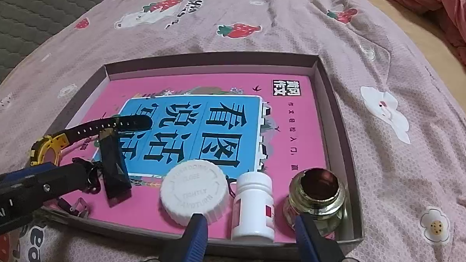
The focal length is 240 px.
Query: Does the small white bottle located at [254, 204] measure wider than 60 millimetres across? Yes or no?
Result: no
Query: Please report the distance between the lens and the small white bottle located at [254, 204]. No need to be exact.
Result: about 14 centimetres
